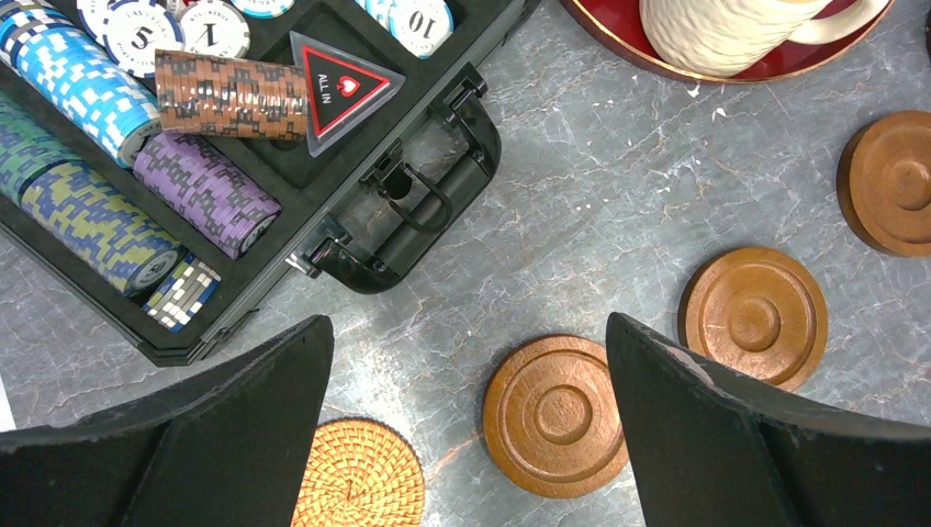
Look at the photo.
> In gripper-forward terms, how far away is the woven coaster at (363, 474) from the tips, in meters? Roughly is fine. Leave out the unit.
0.01
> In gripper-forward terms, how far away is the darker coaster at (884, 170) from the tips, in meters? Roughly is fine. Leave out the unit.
0.19
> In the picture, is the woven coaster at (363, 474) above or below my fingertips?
below
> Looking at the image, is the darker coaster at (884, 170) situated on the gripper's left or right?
right
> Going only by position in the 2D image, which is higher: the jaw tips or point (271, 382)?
the jaw tips
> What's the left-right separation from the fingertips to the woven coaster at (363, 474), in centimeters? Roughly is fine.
left by 7
